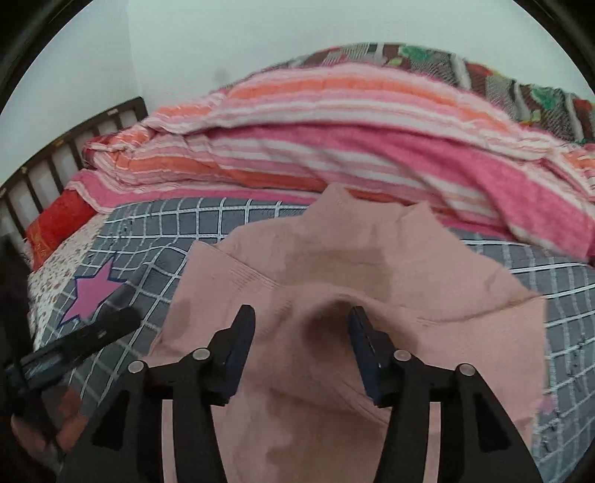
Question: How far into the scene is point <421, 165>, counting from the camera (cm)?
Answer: I'd estimate 23.4 cm.

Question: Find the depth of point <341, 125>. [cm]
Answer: Around 25.5 cm.

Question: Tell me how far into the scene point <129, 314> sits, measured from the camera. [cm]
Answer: 12.8 cm from the camera.

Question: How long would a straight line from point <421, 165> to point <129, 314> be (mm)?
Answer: That's roughly 325 mm.

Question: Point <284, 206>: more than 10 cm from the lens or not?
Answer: yes

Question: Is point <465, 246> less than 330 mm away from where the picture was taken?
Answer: yes

